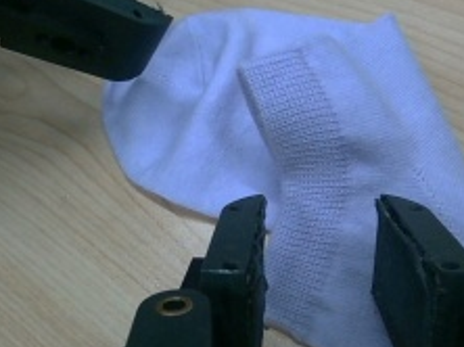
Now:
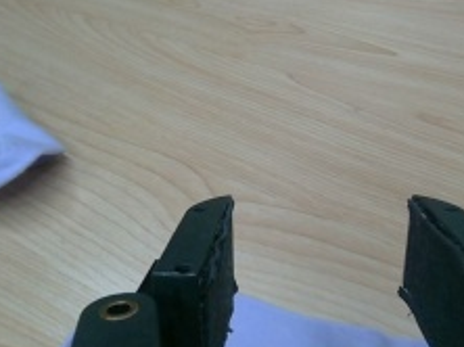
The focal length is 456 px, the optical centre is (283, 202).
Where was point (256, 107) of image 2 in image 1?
out of view
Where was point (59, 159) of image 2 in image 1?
out of view
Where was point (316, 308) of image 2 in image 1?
[342, 15]
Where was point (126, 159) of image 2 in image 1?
out of view
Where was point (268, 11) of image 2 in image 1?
out of view
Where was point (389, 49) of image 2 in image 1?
out of view
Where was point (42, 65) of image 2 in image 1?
out of view
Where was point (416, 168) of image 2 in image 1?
out of view
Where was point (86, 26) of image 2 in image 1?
out of view
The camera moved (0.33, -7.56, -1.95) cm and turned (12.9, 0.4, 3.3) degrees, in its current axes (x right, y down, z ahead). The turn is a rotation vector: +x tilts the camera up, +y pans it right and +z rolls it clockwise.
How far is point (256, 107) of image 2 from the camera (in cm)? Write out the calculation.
Same point in image 1: out of view, so can't triangulate
Estimated depth ≈ 28.3 cm
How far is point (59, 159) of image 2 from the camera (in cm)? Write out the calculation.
Same point in image 1: out of view, so can't triangulate
Estimated depth ≈ 26.9 cm
